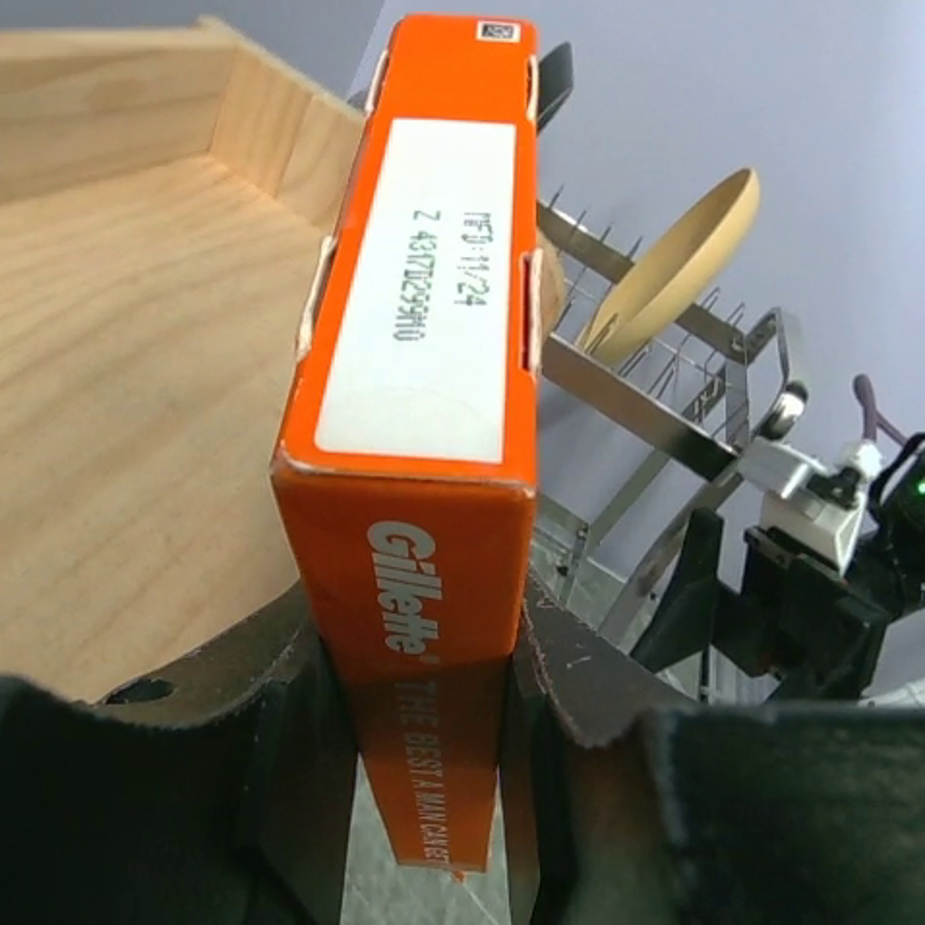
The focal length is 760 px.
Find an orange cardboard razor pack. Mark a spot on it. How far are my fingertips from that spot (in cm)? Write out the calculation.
Where the fingertips would meet: pixel (433, 555), depth ≈ 14.9 cm
Orange cardboard razor pack: pixel (403, 459), depth ≈ 6.9 cm
Forward = object depth - fingertip depth = 6.9 - 14.9 = -8.0 cm
Right of the fingertips ≈ 0.0 cm
Down from the fingertips ≈ -1.8 cm
Straight-line distance = √(forward² + right² + down²) = √((-8.0)² + 0.0² + (-1.8)²) = 8.2 cm
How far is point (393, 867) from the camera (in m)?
0.598
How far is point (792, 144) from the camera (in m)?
0.725
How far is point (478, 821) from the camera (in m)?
0.159
